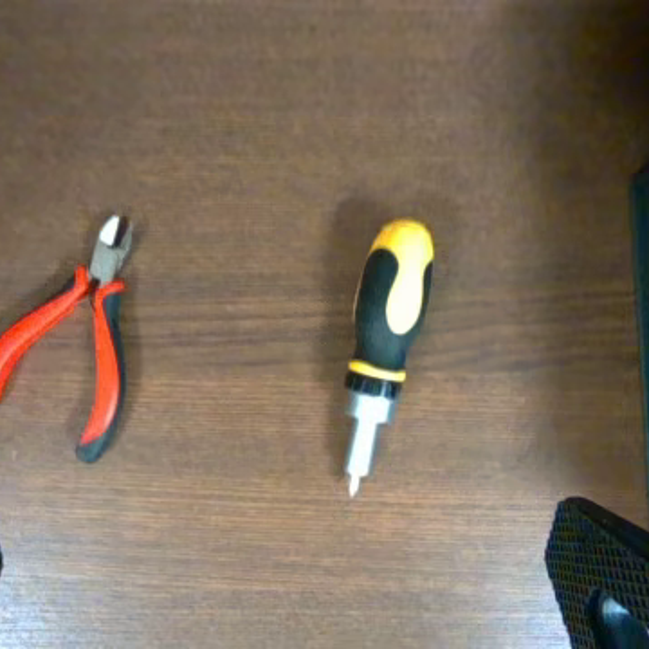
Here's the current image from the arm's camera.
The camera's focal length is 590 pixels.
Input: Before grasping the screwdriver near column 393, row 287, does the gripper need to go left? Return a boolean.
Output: False
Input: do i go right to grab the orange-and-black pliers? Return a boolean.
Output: False
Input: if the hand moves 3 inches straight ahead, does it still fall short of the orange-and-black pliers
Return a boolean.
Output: True
